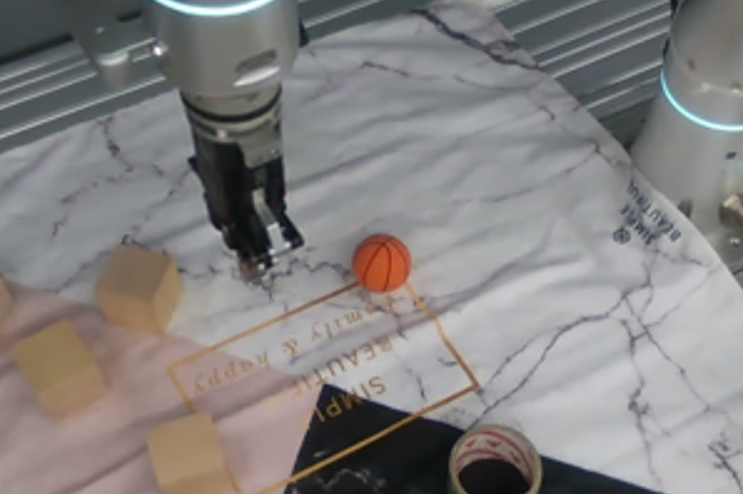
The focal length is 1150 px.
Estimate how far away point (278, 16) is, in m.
0.71
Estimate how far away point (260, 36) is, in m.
0.71
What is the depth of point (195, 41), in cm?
70.1
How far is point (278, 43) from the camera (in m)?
0.72
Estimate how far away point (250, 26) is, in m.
0.70
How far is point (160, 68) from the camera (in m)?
0.74
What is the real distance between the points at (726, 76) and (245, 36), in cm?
50.1
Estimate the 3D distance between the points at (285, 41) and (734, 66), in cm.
46.0
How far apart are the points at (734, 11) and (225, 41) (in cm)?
47.9
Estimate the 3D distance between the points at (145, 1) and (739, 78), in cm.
55.2
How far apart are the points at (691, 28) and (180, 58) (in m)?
0.50
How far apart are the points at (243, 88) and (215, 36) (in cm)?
4.7
